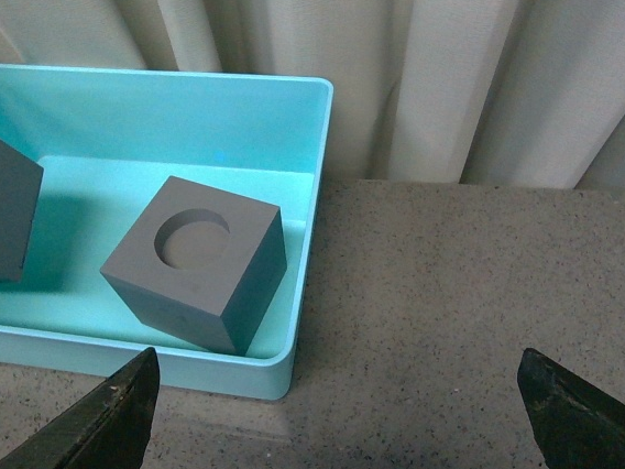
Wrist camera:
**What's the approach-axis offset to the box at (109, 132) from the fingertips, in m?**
Roughly 0.348 m

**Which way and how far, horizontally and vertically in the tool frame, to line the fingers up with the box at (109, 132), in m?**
Left 0.187 m, down 0.032 m

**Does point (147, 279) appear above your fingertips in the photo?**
Yes

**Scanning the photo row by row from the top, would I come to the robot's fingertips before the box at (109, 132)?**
No

